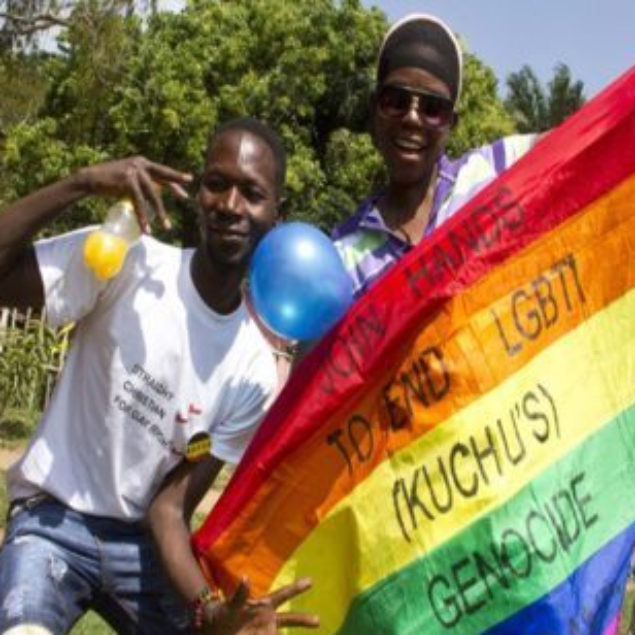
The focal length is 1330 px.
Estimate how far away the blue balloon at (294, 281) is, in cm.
312.7
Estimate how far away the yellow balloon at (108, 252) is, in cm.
309.8
